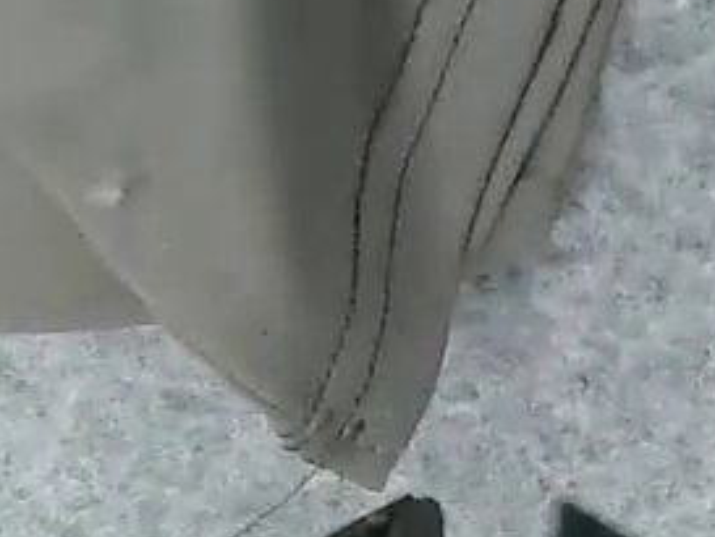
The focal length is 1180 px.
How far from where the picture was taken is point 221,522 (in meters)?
0.208

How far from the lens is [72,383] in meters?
0.203

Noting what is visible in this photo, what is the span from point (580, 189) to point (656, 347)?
0.030 meters

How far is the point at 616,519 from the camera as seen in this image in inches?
7.97

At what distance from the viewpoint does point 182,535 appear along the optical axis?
0.686 feet

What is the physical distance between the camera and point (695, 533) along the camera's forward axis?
202 mm

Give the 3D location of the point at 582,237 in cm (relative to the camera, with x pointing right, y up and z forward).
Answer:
(3.6, 0.5, 18.8)

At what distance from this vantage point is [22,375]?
0.667 ft

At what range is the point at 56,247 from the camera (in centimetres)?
19.0

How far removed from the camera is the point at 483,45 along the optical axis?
0.174m

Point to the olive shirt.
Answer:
(182,22)

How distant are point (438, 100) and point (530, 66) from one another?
16mm

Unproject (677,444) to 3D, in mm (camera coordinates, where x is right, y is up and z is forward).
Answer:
(55, -30, 197)
